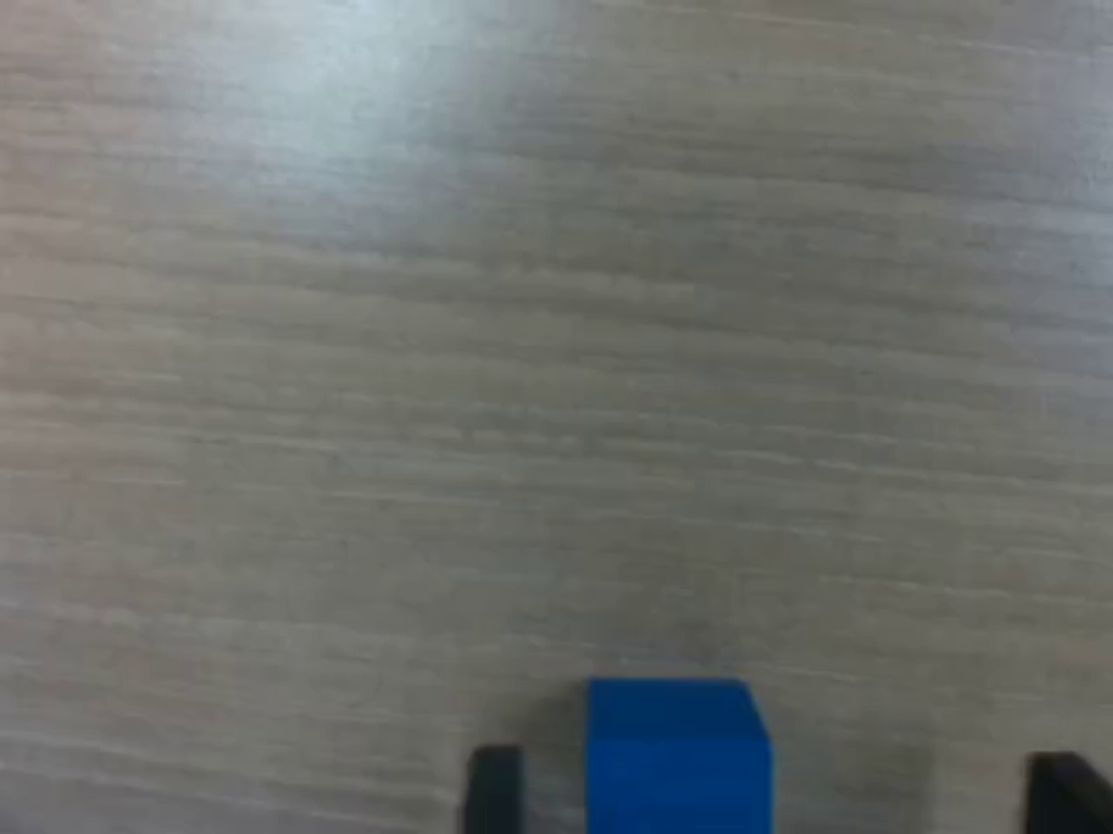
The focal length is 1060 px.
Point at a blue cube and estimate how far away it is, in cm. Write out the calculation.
Position in the image: (679, 747)
Edges: (586, 756), (771, 756)
Size in pixels = 771 - 586 = 185 px
Physical size ≈ 2.5 cm
Depth = focal length · physical size / size in pixels = 1060 · 2.5 / 185 = 14.3 cm
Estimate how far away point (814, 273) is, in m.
0.17
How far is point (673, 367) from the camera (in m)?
0.17
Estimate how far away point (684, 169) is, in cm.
16.5
